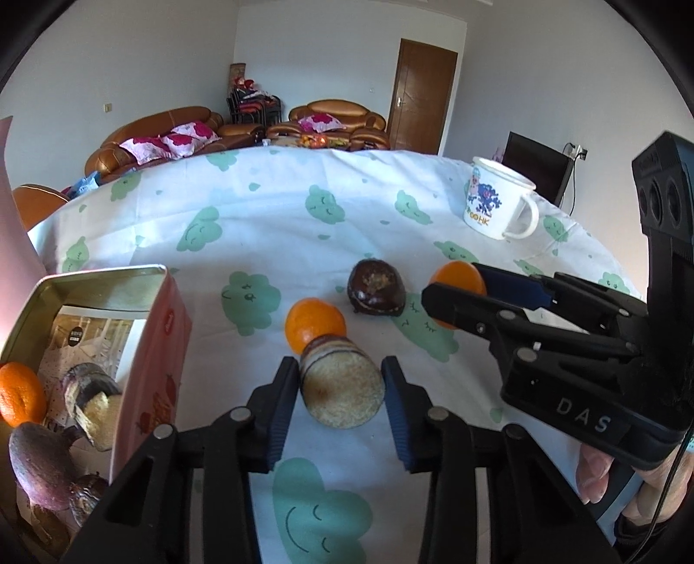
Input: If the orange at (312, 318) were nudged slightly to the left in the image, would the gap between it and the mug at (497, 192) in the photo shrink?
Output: No.
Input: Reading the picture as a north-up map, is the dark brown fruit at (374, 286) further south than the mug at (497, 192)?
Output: Yes.
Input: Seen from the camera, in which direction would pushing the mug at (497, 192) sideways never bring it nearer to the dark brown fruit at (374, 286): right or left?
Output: Right.
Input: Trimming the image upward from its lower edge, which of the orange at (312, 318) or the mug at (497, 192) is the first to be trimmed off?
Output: The orange.
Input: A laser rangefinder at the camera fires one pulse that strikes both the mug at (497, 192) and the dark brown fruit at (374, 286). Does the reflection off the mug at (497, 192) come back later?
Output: Yes.
